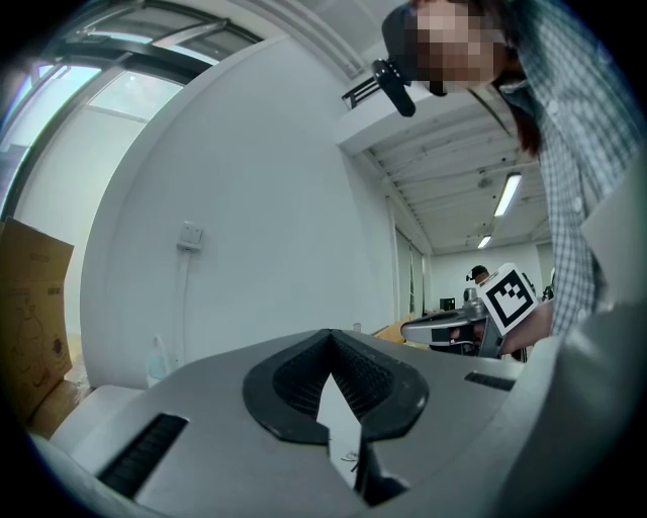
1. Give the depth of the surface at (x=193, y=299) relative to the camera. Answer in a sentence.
The surface at (x=193, y=299) has a depth from the camera of 41.9 cm.
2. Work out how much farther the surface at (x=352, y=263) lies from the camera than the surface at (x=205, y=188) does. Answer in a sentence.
Behind the surface at (x=205, y=188), at a greater camera distance, sits the surface at (x=352, y=263), by 65.5 cm.
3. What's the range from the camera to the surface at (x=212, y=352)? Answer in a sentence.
The distance between the lens and the surface at (x=212, y=352) is 42.6 cm.
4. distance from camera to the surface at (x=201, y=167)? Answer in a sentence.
The surface at (x=201, y=167) lies at roughly 46.1 cm from the camera.
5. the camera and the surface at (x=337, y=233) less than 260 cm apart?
yes
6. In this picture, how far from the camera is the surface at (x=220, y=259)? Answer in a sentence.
Measured from the camera, the surface at (x=220, y=259) is 50.8 cm away.
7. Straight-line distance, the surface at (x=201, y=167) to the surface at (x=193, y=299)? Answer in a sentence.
The direct distance between the surface at (x=201, y=167) and the surface at (x=193, y=299) works out to 51.5 cm.
